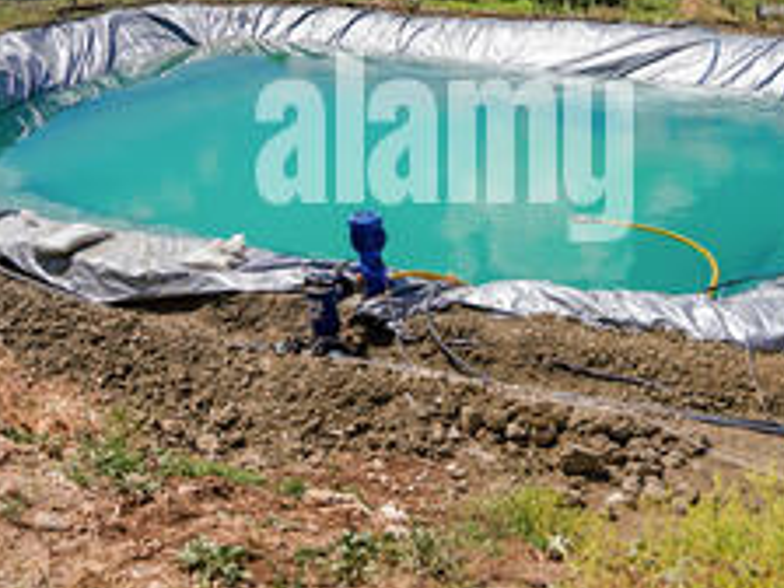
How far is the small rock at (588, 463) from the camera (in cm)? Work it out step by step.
Endpoints: (560, 460), (609, 470)
True size ~ 25.6 cm
Size in the image = sqrt((609 - 560)**2 + (470 - 460)**2) = 50 px
Focal length ~ 950 px
Depth = focal length * true size / size in the image = 950 * 25.6 / 50 = 486.4 cm
